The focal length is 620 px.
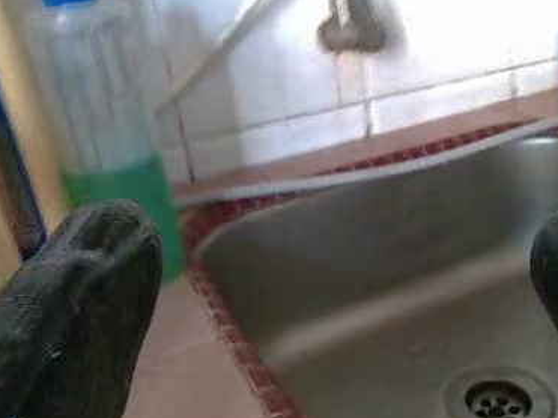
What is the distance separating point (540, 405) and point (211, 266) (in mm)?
277

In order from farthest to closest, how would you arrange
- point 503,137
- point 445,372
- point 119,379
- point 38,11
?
point 503,137 > point 445,372 > point 38,11 > point 119,379

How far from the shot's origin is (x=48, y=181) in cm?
35.2

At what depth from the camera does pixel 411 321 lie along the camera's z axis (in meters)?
0.58

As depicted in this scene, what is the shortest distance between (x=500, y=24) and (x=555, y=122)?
0.468 feet

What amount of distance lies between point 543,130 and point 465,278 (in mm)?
166

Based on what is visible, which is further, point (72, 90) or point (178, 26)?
point (178, 26)

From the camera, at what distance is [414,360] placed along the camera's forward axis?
53.4cm

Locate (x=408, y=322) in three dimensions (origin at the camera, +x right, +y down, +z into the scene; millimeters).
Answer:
(124, 109, 575)

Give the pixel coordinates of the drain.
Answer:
[498, 402]

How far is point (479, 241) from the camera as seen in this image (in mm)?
604

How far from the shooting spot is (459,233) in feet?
1.95

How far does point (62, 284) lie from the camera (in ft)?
0.24

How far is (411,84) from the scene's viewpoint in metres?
0.63

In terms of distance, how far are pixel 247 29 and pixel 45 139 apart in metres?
0.26

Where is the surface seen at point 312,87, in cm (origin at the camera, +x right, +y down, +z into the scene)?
(3.2, -11.8, 58.8)

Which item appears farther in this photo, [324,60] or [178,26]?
[324,60]

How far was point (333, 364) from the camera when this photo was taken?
21.25 inches
